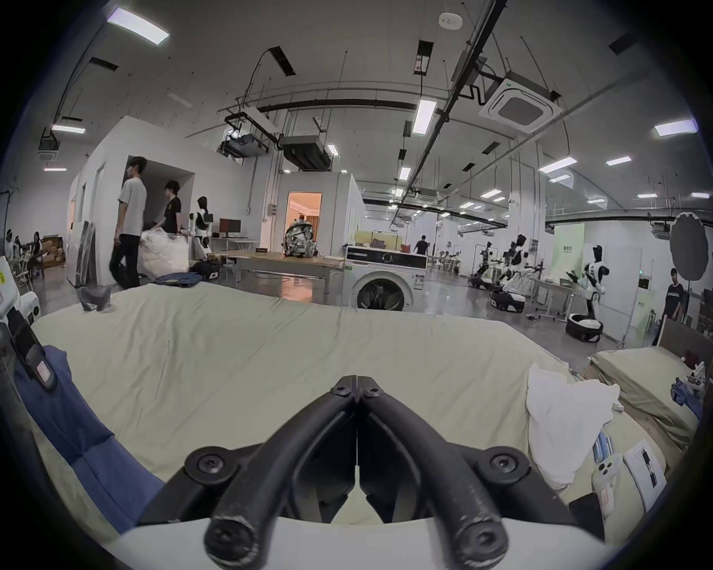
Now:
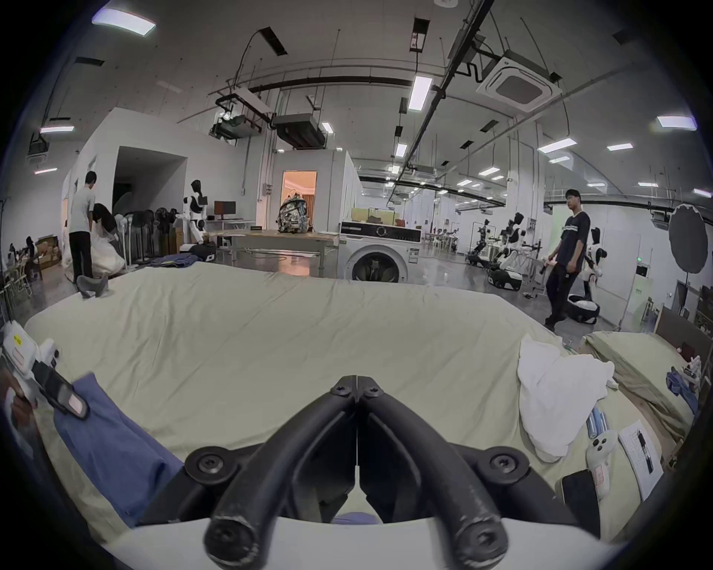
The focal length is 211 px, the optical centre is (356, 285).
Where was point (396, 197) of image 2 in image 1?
[399, 220]
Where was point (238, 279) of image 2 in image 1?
[243, 304]
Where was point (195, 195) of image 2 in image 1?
[201, 211]
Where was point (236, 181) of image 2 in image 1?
[242, 200]
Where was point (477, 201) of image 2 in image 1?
[479, 223]
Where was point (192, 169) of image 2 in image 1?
[199, 185]
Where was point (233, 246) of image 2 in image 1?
[238, 267]
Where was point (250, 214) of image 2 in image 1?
[255, 233]
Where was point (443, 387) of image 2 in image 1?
[455, 423]
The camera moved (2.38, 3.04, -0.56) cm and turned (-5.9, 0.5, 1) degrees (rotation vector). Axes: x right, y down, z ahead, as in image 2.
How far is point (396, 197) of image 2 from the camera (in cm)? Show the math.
Same point in image 1: (399, 220)
Lens distortion: small
Without the rotation = (399, 220) rotated by (5.9, -0.5, -1) degrees = (397, 195)
Disparity in y = 195 − 197 = -2 px, too small to triangulate
Depth by eye ≈ 739.6 cm
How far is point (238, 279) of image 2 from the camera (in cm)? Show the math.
Same point in image 1: (243, 304)
Lens distortion: too large to triangulate
Depth by eye ≈ 83.8 cm
